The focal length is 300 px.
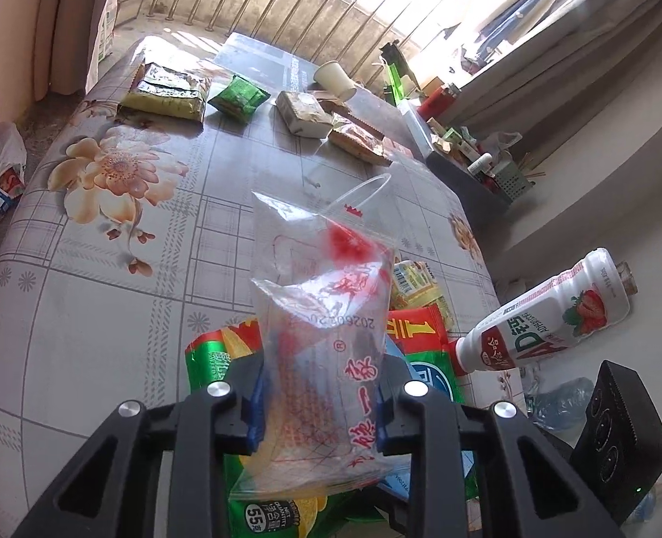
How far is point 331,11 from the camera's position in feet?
4.504

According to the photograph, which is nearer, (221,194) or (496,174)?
(221,194)

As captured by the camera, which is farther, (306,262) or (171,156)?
(171,156)

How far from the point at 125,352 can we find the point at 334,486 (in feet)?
0.457

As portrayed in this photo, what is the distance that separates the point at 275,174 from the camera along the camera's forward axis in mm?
293

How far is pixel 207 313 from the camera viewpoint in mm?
188

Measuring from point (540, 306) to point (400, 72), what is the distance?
148.7 centimetres

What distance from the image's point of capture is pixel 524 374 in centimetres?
124.9

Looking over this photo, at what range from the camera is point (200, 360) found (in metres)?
0.145

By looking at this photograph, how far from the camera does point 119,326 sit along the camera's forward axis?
14.7 cm

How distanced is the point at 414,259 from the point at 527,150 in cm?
129.6

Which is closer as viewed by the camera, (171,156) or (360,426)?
(360,426)

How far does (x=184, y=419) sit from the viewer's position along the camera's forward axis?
61 mm

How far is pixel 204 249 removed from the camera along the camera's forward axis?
0.686ft

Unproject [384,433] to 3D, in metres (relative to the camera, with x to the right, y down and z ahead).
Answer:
(0.014, 0.042, 0.067)

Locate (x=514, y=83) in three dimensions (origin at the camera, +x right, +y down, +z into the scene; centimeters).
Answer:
(76.5, -75.0, 88.2)

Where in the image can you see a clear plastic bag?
(321,340)

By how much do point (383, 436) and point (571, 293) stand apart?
0.684 feet
